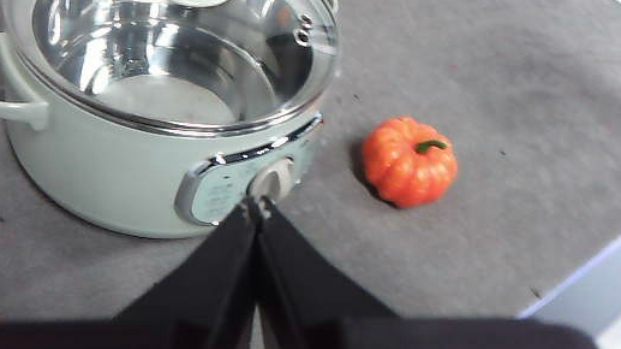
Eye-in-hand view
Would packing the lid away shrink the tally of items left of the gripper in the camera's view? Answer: yes
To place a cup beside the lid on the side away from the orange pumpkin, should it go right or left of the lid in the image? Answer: left
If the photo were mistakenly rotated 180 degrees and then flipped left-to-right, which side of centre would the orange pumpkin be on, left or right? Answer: right
